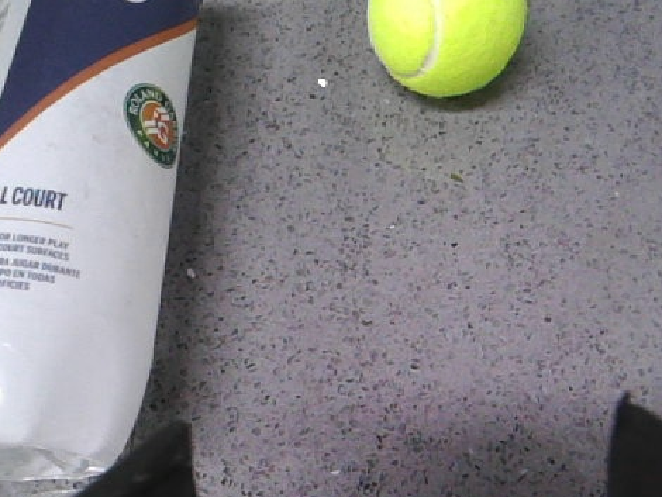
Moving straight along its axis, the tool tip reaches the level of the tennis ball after 19 cm.
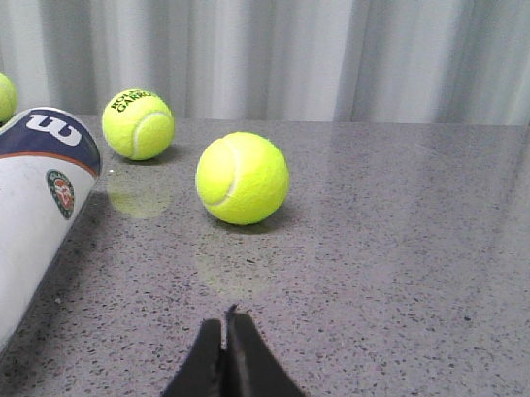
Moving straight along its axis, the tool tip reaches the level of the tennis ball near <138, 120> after 34 cm.
